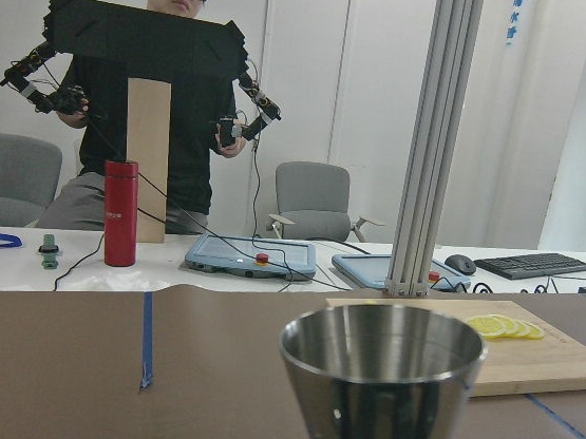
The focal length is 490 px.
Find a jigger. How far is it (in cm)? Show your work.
Position in the image: (381, 432)
Endpoints: (299, 403), (465, 403)
Size in the image = 465 - 299 = 166 px
Physical size ≈ 3.7 cm
Depth = focal length · physical size / size in the image = 490 · 3.7 / 166 = 10.9 cm
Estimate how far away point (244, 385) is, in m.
0.492
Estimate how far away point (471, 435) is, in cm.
46.4
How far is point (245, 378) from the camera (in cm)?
50.5
